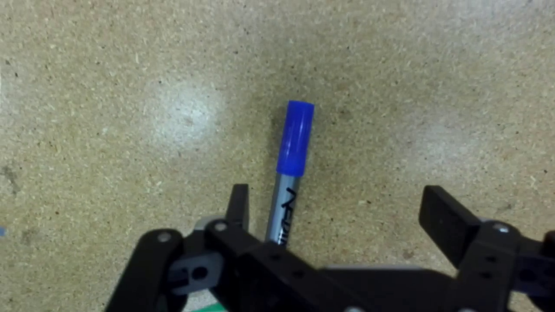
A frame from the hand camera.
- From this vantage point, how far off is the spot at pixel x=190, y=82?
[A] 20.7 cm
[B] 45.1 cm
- [A] 20.7 cm
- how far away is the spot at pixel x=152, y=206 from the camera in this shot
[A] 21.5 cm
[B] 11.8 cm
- [A] 21.5 cm
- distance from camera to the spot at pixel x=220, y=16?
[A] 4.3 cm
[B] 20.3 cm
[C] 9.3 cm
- [B] 20.3 cm
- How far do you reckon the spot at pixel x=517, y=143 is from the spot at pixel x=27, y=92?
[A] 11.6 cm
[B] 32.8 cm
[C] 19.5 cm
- [B] 32.8 cm
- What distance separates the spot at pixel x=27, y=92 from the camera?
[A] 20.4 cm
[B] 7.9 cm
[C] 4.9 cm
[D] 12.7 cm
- [A] 20.4 cm
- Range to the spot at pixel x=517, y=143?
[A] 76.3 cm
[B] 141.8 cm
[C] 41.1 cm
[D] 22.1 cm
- [D] 22.1 cm
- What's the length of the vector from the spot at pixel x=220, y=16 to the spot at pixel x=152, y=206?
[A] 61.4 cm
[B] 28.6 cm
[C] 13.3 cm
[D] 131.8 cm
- [C] 13.3 cm
